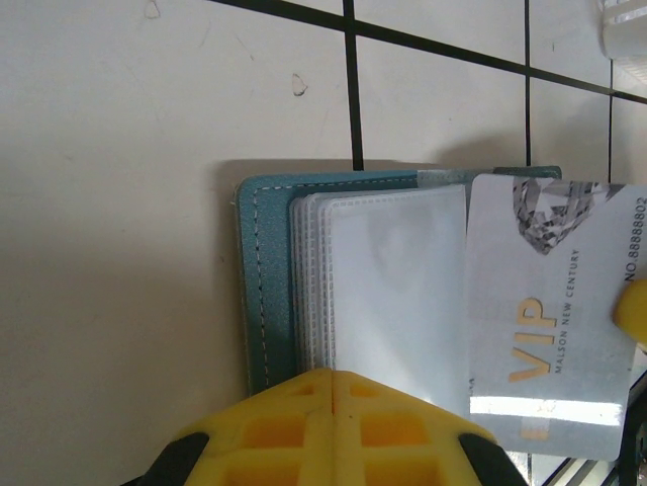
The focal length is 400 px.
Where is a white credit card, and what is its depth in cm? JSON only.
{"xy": [551, 334], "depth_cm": 12.5}
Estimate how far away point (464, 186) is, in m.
0.123
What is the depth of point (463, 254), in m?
0.125
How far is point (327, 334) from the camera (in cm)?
9.1
